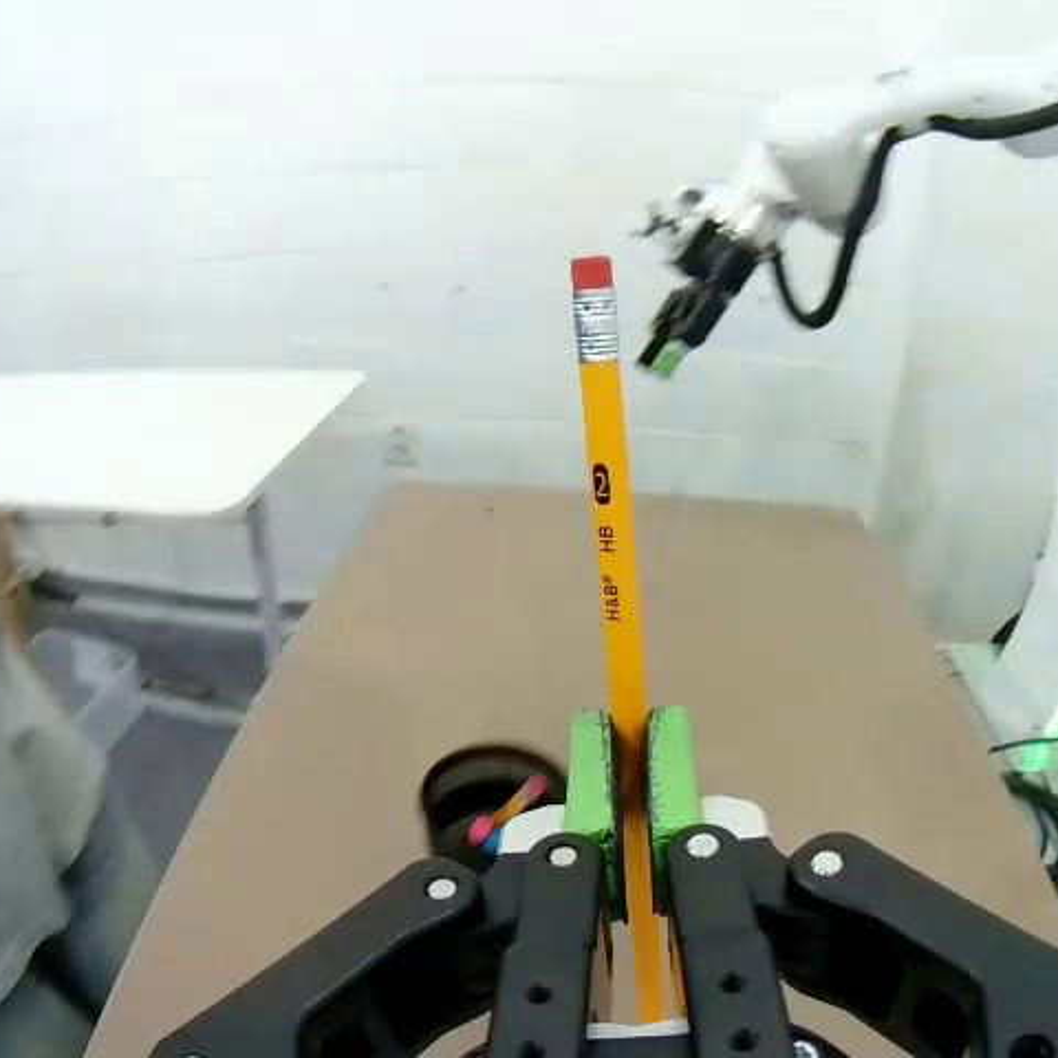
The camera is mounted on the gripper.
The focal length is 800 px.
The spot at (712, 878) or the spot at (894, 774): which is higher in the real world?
Of the spot at (712, 878) and the spot at (894, 774), the spot at (712, 878) is higher.
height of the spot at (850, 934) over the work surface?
Measured up from the work surface, the spot at (850, 934) is at 322 mm.
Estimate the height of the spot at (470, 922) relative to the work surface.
Measured up from the work surface, the spot at (470, 922) is at 318 mm.
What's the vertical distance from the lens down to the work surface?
The camera is 408 mm above the work surface.
